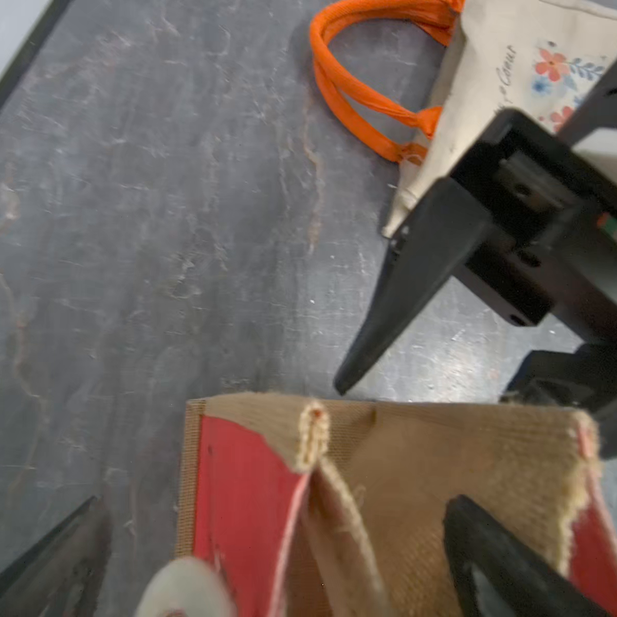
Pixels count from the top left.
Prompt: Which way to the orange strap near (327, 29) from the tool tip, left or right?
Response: right

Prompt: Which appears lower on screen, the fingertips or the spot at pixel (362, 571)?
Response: the spot at pixel (362, 571)

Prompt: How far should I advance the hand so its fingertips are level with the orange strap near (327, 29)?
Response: 0.393 metres

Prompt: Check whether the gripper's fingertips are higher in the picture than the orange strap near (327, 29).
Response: no

